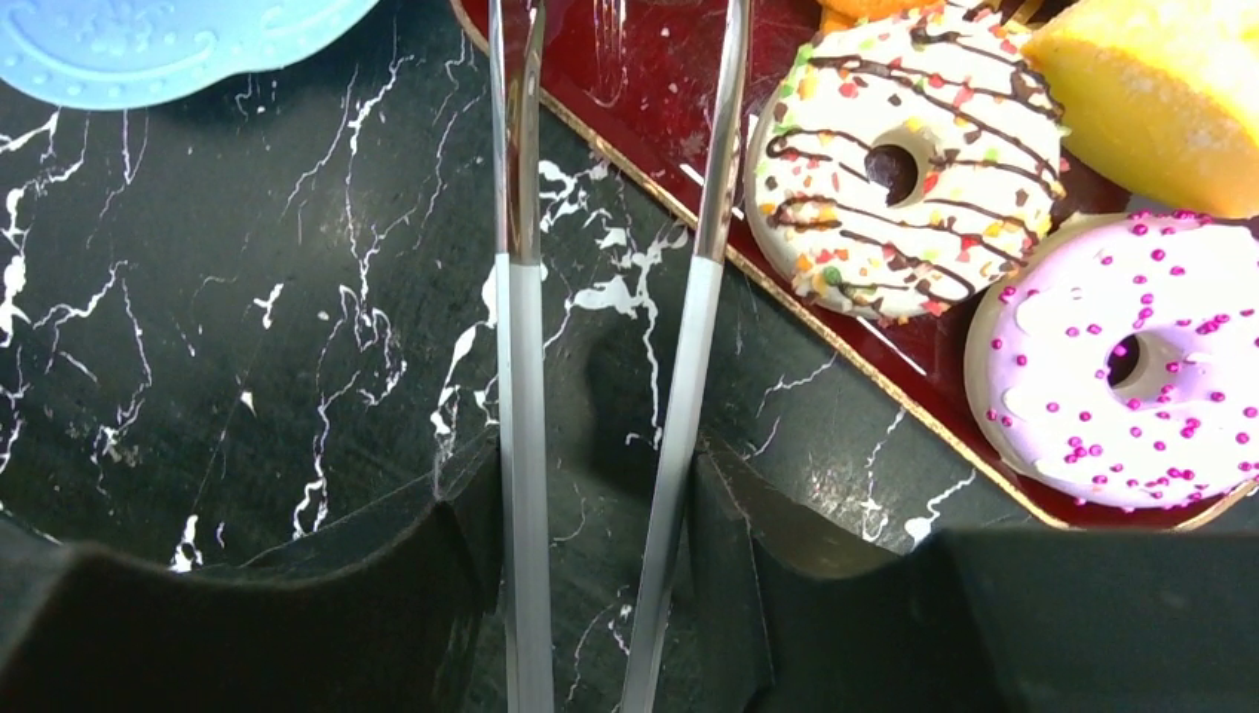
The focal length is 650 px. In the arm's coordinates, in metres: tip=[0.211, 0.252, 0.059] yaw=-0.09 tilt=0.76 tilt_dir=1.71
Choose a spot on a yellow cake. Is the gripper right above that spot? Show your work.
Yellow cake: at (1146, 63)
Going straight down, the gripper lands at: (634, 400)
Offset right in the image ≈ 0.102 m
Offset up in the image ≈ 0.075 m
Image right, in the arm's axes = (cos(yaw), sin(yaw)) = (cos(-0.09), sin(-0.09)) = (0.996, -0.090)
Image up, in the arm's axes = (-sin(yaw), cos(yaw)) = (0.090, 0.996)
Move = offset right · image right + offset up · image up = 0.102 · (0.996, -0.090) + 0.075 · (0.090, 0.996) = (0.108, 0.066) m
New position = tip + move = (0.211, 0.252) + (0.108, 0.066) = (0.319, 0.318) m
Distance to move = √(0.108² + 0.066²) = 0.127 m
Lined up (within 0.02 m)? 0.127 ≥ 0.02, so no
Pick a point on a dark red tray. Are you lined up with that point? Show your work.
Dark red tray: at (631, 48)
Going straight down, the gripper lands at: (634, 400)
Offset right in the image ≈ 0.000 m
Offset up in the image ≈ 0.099 m
Image right, in the arm's axes = (cos(yaw), sin(yaw)) = (cos(-0.09), sin(-0.09)) = (0.996, -0.090)
Image up, in the arm's axes = (-sin(yaw), cos(yaw)) = (0.090, 0.996)
Move = offset right · image right + offset up · image up = 0.000 · (0.996, -0.090) + 0.099 · (0.090, 0.996) = (0.009, 0.099) m
New position = tip + move = (0.211, 0.252) + (0.009, 0.099) = (0.220, 0.351) m
Distance to move = √(0.009² + 0.099²) = 0.099 m
Lined up (within 0.02 m)? 0.099 ≥ 0.02, so no
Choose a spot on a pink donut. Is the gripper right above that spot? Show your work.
Pink donut: at (1142, 441)
Going straight down, the gripper lands at: (634, 400)
Offset right in the image ≈ 0.119 m
Offset up in the image ≈ 0.002 m
Image right, in the arm's axes = (cos(yaw), sin(yaw)) = (cos(-0.09), sin(-0.09)) = (0.996, -0.090)
Image up, in the arm's axes = (-sin(yaw), cos(yaw)) = (0.090, 0.996)
Move = offset right · image right + offset up · image up = 0.119 · (0.996, -0.090) + 0.002 · (0.090, 0.996) = (0.119, -0.009) m
New position = tip + move = (0.211, 0.252) + (0.119, -0.009) = (0.330, 0.243) m
Distance to move = √(0.119² + (-0.009)²) = 0.119 m
Lined up (within 0.02 m)? 0.119 ≥ 0.02, so no
